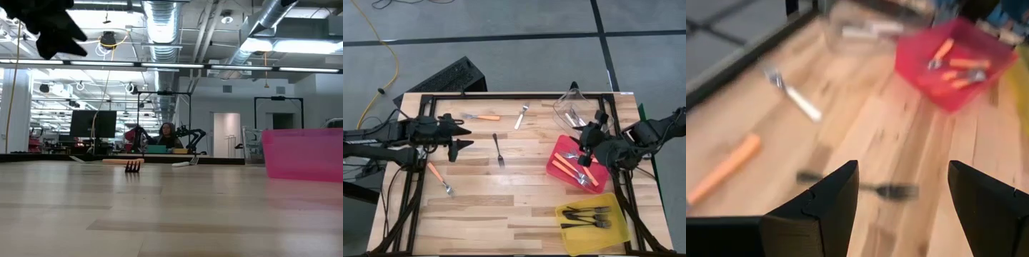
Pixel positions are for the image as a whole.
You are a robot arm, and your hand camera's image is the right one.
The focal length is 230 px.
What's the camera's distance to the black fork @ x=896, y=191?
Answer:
Roughly 0.336 m.
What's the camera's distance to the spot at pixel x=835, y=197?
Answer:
Roughly 0.070 m.
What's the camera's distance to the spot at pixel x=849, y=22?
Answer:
Roughly 0.580 m.
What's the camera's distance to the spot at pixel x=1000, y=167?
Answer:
Roughly 0.381 m.
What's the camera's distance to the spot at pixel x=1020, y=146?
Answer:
Roughly 0.417 m.
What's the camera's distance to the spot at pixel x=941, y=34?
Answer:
Roughly 0.568 m.
